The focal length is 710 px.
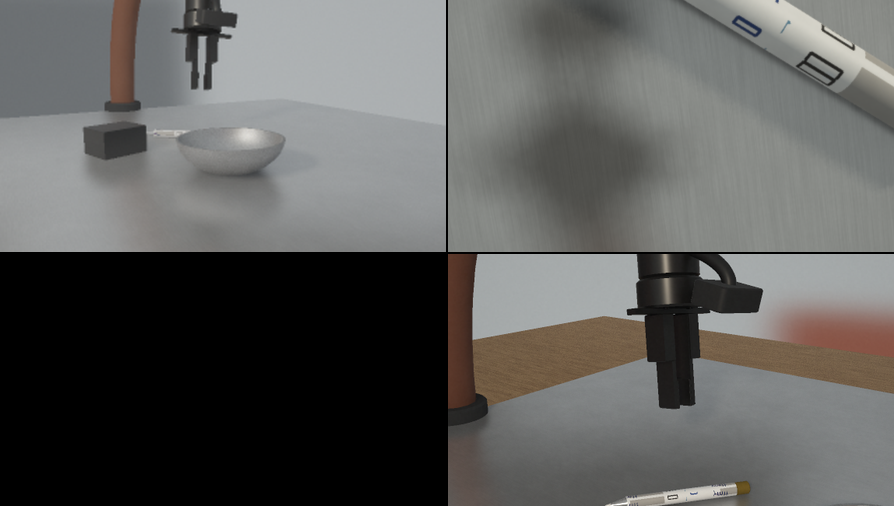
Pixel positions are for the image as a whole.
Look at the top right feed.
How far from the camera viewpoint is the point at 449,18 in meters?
0.175

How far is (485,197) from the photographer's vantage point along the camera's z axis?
0.600ft

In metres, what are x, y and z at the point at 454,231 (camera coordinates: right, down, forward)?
(-0.056, 0.027, 0.183)

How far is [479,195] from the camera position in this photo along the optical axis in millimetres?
183

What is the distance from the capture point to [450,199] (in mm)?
182

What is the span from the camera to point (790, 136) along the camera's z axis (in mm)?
191

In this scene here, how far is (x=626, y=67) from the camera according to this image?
0.600 ft

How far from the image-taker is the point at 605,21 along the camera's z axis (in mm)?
181

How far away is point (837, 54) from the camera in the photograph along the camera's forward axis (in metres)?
0.177

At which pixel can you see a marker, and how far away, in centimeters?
(774,25), 17.4 centimeters
